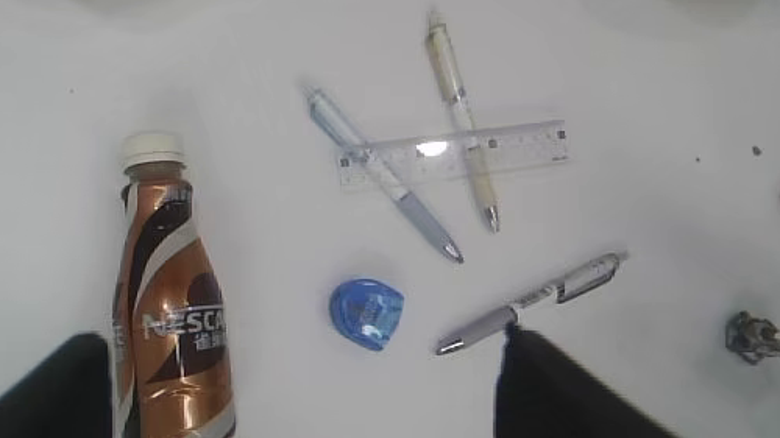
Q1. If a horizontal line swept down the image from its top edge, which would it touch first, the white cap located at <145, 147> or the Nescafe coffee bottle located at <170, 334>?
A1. the white cap

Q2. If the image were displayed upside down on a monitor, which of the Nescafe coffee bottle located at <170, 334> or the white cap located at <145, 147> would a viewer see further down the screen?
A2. the white cap

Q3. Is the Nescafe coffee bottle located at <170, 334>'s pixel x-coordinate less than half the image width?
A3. yes

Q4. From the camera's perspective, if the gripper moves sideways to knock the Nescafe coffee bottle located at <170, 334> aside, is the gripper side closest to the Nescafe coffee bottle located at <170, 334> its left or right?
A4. left

